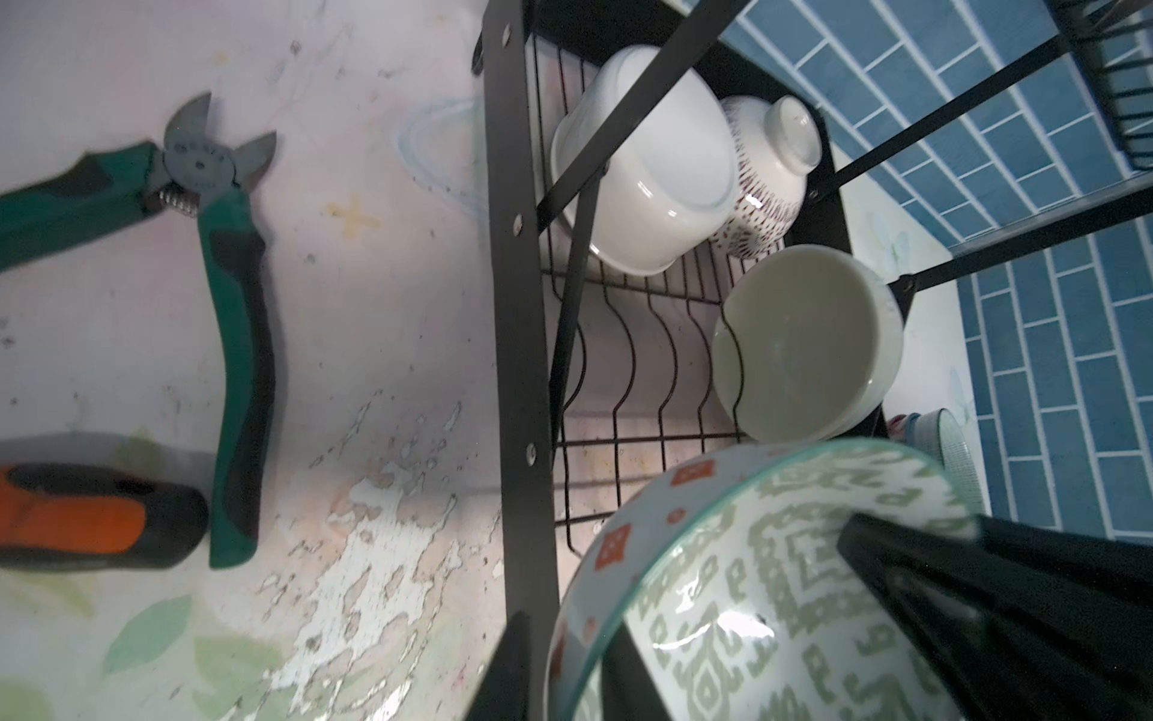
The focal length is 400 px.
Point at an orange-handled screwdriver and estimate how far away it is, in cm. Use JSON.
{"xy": [81, 517], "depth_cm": 12.0}
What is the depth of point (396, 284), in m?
0.208
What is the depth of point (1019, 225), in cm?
63.2
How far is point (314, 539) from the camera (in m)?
0.173
